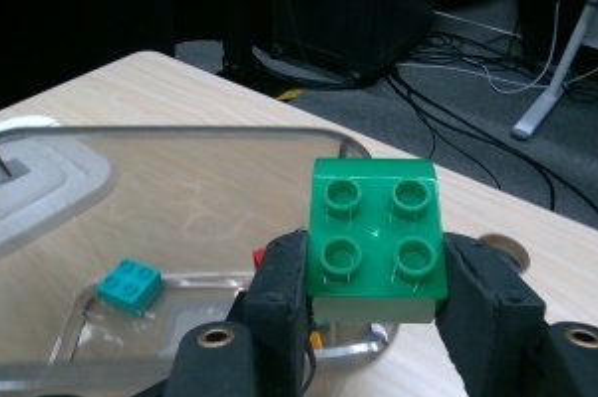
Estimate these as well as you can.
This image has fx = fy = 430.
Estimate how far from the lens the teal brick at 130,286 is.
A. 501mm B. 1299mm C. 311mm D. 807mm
C.
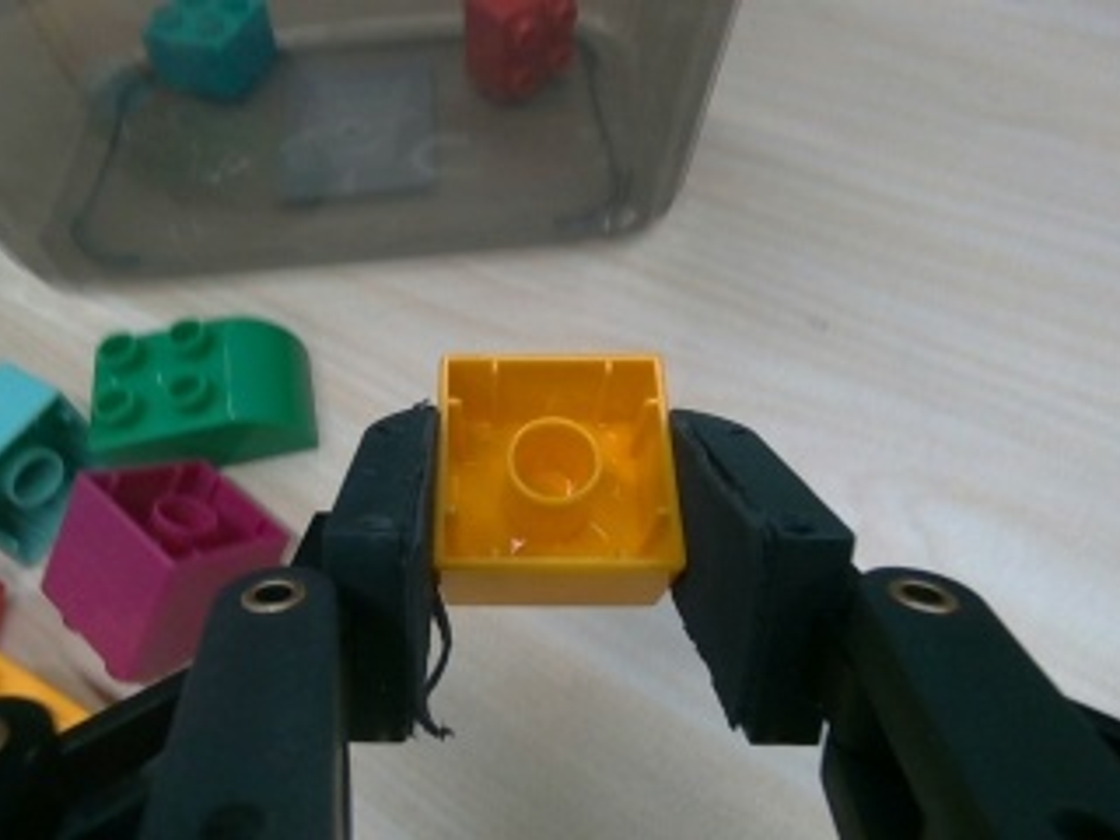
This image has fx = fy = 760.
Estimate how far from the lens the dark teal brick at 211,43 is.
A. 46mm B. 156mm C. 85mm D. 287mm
B.
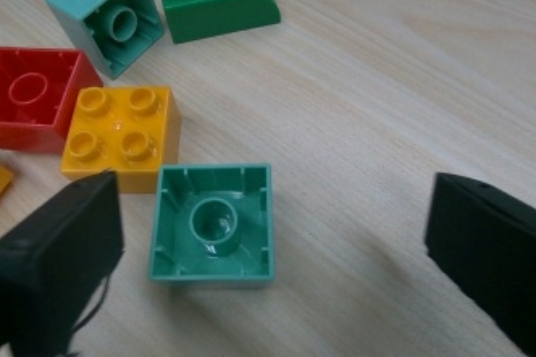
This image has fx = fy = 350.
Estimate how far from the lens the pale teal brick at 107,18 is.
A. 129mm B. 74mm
A.
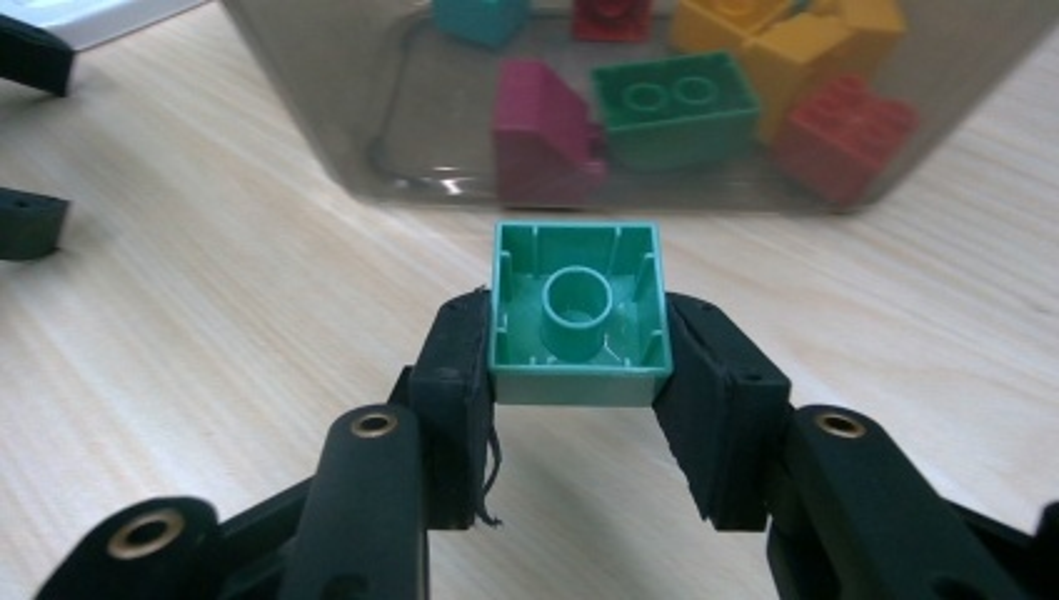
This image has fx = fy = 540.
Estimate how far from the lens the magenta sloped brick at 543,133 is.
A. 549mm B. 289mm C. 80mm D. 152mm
D.
